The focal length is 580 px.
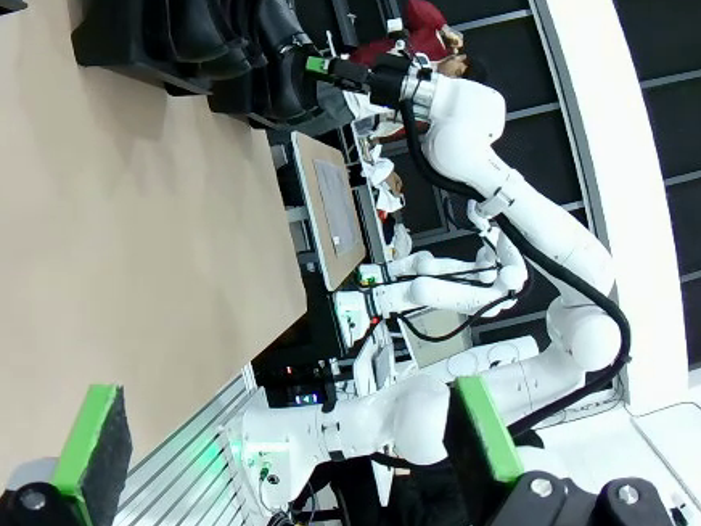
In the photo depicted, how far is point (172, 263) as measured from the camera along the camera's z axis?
659 mm

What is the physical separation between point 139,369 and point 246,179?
1.793 feet

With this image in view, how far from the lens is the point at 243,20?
1.982 feet

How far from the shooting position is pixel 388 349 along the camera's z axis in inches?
113.58

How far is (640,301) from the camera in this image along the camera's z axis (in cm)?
452.9

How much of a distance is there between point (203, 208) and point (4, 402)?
0.479 m

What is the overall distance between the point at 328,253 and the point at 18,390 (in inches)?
74.66

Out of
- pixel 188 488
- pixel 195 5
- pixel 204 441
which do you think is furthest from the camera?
pixel 204 441

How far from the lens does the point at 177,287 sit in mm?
659

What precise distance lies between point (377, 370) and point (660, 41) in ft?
12.710

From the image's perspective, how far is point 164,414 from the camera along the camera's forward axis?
1.852 ft

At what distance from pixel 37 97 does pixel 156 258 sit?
0.232 m

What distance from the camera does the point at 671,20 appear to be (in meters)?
4.247

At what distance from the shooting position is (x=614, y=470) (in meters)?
3.787

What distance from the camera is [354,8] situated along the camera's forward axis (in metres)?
5.172

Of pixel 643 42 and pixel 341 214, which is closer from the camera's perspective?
pixel 341 214

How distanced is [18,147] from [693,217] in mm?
5137

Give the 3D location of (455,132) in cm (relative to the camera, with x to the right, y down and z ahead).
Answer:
(16.8, -20.2, 89.1)

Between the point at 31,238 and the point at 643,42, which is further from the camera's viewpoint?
the point at 643,42

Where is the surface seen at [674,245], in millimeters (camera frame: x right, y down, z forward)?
(2768, -117, 4449)

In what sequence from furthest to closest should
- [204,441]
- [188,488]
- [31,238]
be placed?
1. [204,441]
2. [188,488]
3. [31,238]

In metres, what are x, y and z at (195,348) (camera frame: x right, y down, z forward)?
(-0.183, 0.103, 0.671)

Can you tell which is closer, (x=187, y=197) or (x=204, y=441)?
(x=187, y=197)
